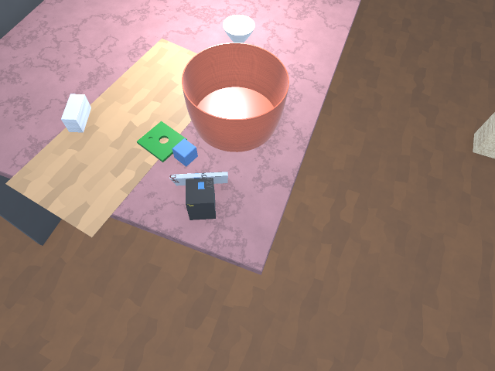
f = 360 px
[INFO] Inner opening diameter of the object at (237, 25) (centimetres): 8.8 centimetres
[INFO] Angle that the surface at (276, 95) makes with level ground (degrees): 82°
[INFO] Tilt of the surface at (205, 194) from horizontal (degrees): 0°
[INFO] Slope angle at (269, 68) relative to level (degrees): 88°
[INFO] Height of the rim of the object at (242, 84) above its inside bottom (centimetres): 13.7 centimetres
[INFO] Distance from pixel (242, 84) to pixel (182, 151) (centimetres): 29.1 centimetres
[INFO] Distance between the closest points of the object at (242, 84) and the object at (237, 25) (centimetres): 15.0 centimetres
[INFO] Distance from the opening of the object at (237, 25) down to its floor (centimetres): 5.0 centimetres
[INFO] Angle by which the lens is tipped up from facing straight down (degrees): 30°
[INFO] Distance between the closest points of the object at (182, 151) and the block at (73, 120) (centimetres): 25.3 centimetres
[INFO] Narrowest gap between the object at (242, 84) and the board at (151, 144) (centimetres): 3.2 centimetres
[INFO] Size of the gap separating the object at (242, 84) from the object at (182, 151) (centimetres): 3.7 centimetres
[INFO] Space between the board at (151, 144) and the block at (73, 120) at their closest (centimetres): 14.6 centimetres
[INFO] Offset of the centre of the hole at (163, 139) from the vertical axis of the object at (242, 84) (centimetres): 20.0 centimetres
